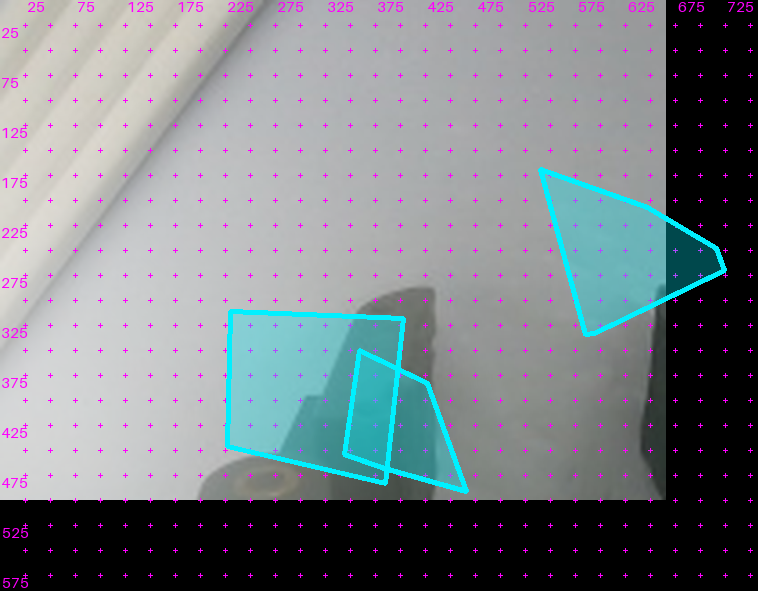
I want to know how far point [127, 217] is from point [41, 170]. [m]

~0.013m

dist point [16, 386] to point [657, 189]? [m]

~0.095m

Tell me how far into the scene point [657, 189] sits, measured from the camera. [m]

~0.107m

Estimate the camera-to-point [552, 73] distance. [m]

~0.112m

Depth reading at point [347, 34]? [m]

~0.118m

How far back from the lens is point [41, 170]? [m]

~0.118m

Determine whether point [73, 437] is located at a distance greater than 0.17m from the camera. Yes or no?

No

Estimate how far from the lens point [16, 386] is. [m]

~0.118m

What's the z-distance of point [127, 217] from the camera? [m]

~0.118m

